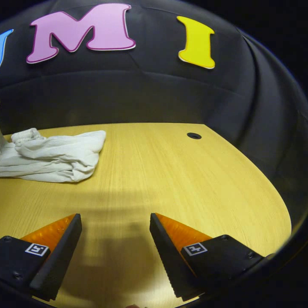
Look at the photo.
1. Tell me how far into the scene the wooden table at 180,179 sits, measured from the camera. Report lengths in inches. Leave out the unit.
11.1
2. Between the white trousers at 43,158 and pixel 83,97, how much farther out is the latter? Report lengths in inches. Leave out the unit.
6.7
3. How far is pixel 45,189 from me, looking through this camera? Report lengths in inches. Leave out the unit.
7.9
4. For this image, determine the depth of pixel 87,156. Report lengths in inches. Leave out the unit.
10.4
